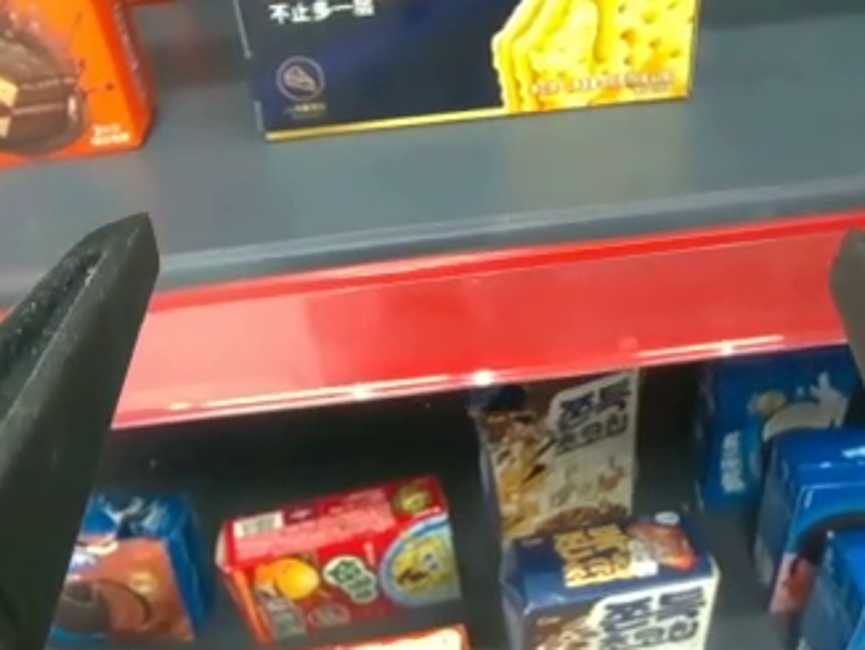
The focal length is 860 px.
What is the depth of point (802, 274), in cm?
27.1
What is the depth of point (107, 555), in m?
0.587
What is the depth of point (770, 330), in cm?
27.6
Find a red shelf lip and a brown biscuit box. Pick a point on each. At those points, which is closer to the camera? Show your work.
Red shelf lip: at (439, 322), depth ≈ 27.0 cm
Brown biscuit box: at (611, 582), depth ≈ 46.8 cm
Depths: 27.0 < 46.8
Closer: red shelf lip
